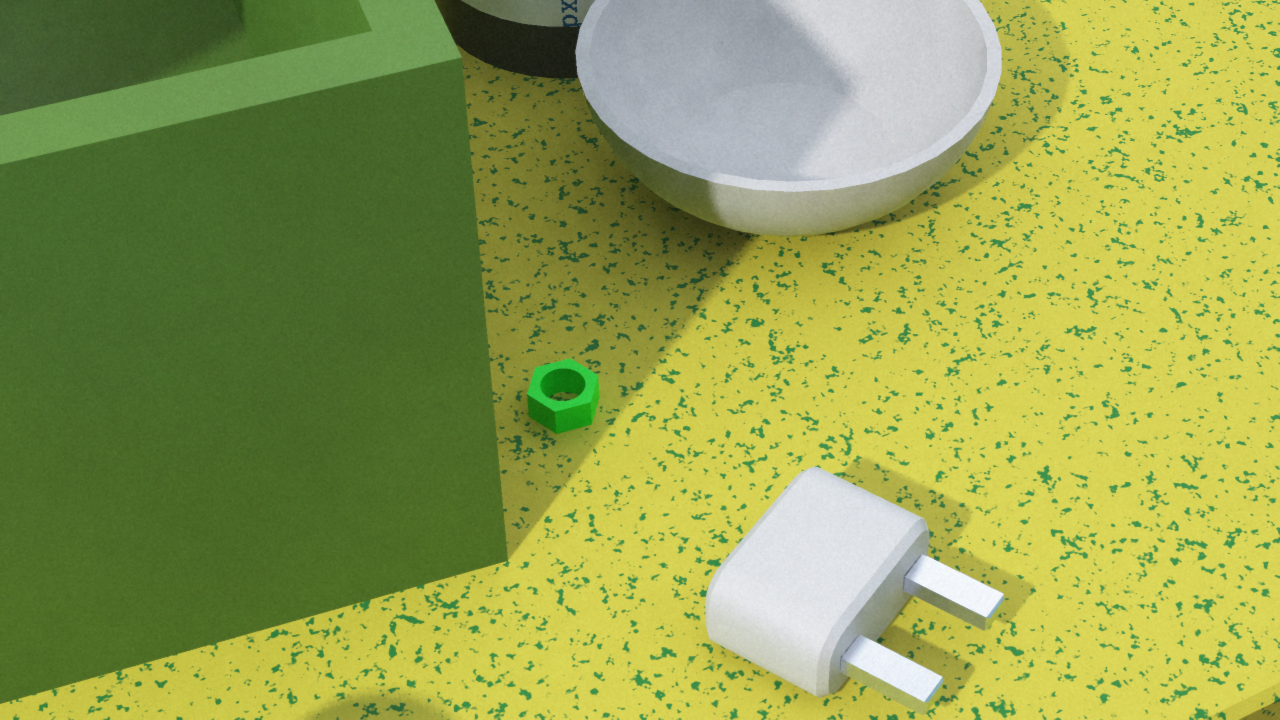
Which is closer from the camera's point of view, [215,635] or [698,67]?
[215,635]

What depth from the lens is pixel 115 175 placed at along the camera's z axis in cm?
35.4

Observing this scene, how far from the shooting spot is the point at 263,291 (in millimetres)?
380

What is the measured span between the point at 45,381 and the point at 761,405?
0.153m

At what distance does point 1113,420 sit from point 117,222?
0.678 feet

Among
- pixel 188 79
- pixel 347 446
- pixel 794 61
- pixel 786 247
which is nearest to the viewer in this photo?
pixel 188 79

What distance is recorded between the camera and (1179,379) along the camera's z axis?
1.564 ft

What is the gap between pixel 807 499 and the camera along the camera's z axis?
43.1 centimetres

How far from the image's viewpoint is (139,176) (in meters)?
0.356

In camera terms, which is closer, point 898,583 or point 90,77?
point 898,583

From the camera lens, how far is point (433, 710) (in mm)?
424

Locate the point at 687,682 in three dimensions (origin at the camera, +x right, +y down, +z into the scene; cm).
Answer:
(0.9, 5.8, 42.7)

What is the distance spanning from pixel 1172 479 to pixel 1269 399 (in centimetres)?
3.1

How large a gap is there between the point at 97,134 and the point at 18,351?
0.042 meters

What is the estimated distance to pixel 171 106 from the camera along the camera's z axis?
35.4cm

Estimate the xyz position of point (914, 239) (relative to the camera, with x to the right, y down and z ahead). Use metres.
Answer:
(0.058, -0.026, 0.507)

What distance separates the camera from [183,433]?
396 millimetres
